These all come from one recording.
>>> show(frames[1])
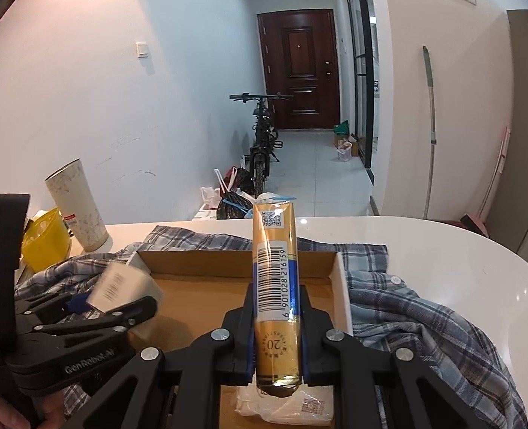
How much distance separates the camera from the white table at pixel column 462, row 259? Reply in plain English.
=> I'd estimate 23.1 centimetres.
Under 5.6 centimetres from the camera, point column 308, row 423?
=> Nope.
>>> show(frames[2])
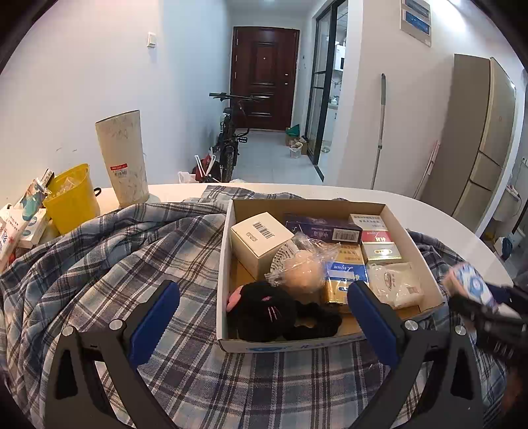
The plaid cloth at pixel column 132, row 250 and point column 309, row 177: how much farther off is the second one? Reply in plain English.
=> 196.1 centimetres more distance.
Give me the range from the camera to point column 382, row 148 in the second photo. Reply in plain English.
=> The depth is 124.6 centimetres.
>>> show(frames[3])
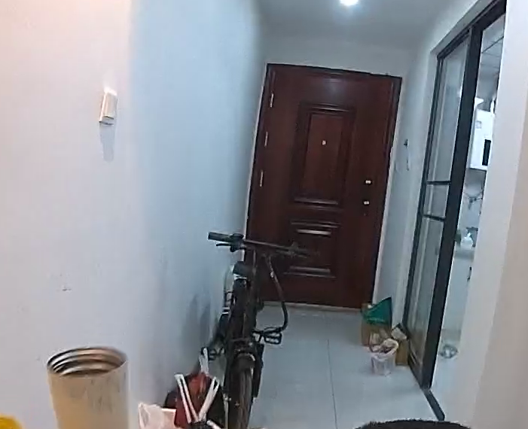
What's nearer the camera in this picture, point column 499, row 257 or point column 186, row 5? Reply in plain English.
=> Closer: point column 499, row 257
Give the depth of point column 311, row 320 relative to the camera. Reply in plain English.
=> 373.9 centimetres.
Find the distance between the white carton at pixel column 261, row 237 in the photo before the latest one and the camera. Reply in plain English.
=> Looks like 20.3 centimetres.
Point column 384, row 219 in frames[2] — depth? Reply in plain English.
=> Roughly 27.8 centimetres from the viewpoint.
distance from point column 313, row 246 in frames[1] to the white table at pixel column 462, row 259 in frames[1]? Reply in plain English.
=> The distance is about 22.3 centimetres.
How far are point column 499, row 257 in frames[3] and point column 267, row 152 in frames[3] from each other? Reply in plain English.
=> Close to 293.0 centimetres.
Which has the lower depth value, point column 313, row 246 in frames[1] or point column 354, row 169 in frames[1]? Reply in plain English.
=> It's point column 313, row 246 in frames[1].
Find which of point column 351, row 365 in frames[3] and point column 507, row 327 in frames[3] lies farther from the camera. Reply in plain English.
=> Looks like point column 351, row 365 in frames[3].
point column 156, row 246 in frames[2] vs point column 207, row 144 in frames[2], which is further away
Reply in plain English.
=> Point column 207, row 144 in frames[2], by depth.
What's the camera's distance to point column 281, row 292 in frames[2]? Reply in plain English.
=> Looks like 15.5 centimetres.
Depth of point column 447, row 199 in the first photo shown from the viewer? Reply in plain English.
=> Somewhere near 113.0 centimetres.
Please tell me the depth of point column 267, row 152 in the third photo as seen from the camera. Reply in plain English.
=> That's 415.4 centimetres.
